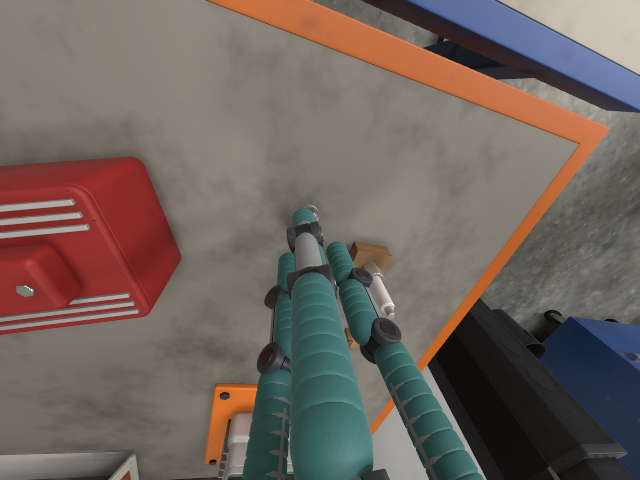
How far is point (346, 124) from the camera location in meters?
0.181

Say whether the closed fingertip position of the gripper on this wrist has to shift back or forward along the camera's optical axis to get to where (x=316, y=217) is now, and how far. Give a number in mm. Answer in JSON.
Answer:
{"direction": "forward", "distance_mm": 26}

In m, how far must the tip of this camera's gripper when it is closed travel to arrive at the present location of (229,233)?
0.082

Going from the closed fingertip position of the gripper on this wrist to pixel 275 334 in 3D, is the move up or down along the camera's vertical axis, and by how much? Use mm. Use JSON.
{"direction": "down", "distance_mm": 39}

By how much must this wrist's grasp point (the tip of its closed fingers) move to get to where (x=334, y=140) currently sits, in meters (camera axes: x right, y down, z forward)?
(0.017, -0.082, 0.010)

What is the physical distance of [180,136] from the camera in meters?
0.172

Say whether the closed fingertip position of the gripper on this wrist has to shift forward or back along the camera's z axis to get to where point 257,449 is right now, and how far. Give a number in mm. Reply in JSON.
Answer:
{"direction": "back", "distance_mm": 84}

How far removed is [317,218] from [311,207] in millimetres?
13

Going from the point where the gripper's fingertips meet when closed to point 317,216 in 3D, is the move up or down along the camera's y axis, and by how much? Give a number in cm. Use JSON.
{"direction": "up", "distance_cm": 2.8}

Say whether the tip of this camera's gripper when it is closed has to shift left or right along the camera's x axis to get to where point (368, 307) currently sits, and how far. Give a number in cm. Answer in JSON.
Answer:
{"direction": "right", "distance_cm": 3.1}

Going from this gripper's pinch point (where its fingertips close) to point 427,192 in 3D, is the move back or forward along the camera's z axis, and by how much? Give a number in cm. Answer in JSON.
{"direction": "forward", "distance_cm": 4.2}

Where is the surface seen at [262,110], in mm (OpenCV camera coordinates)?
(-39, -87, 170)

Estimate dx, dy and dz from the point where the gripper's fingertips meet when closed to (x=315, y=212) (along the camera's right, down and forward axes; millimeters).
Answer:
(2, -31, 30)

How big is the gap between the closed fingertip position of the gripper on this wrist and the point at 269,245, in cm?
6.3

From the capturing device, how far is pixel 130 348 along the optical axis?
0.881 feet

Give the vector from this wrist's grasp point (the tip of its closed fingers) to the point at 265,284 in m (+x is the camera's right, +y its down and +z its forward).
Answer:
(-0.047, 0.035, 0.071)

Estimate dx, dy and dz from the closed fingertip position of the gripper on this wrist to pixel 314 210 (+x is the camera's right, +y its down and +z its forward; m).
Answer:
(0.002, -0.033, 0.031)

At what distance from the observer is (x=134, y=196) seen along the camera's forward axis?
0.534 ft
